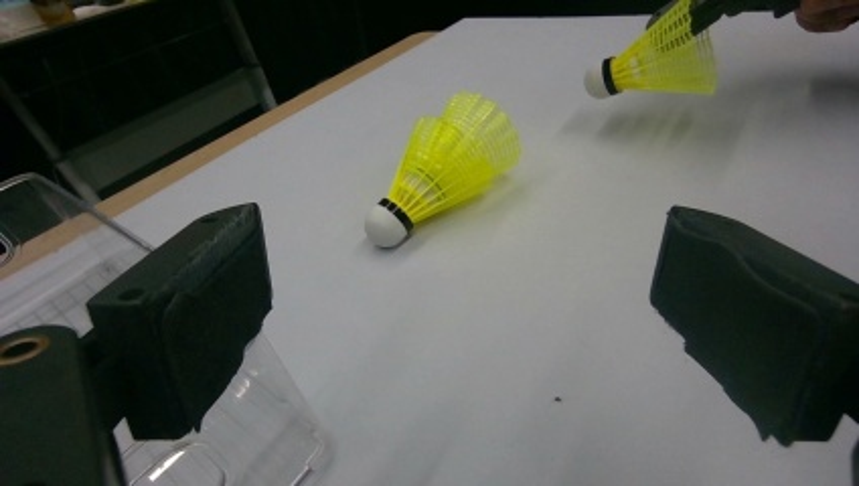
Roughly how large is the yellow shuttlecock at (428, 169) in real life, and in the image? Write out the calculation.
True span ≈ 10.4 cm
Opposite edges: (373, 207), (507, 117)
Span in the image = √((507 - 373)² + (207 - 117)²) = 161 px
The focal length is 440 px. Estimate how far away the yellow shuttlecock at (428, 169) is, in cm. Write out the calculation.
Distance from the camera = focal length · true span / span in the image = 440 · 10.4 / 161 = 28.4 cm
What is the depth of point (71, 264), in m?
0.32
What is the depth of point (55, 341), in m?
0.06
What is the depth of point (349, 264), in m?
0.27
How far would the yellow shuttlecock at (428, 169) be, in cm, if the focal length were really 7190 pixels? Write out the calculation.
Distance from the camera = focal length · true span / span in the image = 7190 · 10.4 / 161 = 464.4 cm
